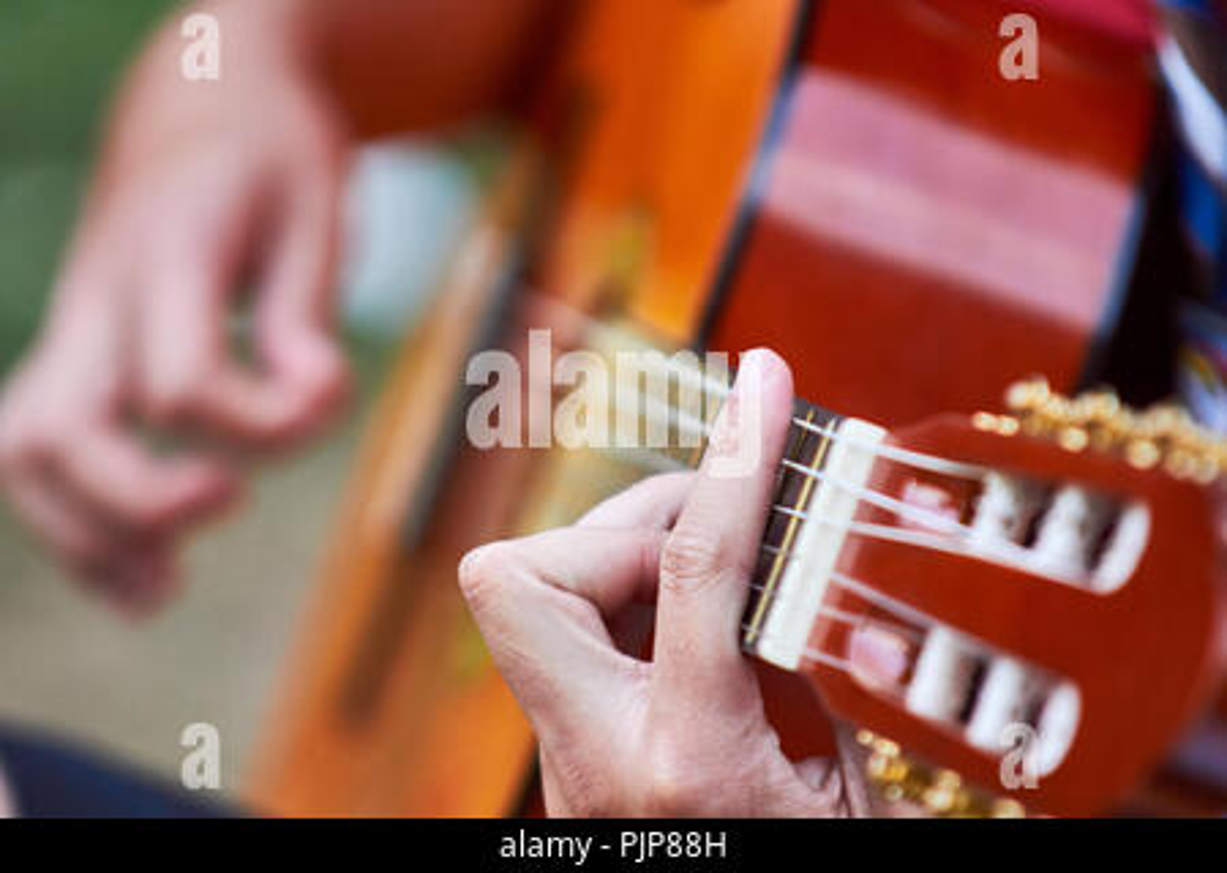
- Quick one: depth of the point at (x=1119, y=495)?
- Somewhere near 0.470 m.
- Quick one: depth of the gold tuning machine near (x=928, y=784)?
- Somewhere near 0.509 m.
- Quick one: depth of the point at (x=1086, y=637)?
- Somewhere near 0.472 m.
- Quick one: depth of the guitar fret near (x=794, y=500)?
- Somewhere near 0.505 m.
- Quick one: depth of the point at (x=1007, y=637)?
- Somewhere near 0.484 m.
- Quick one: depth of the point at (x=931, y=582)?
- Somewhere near 0.497 m.
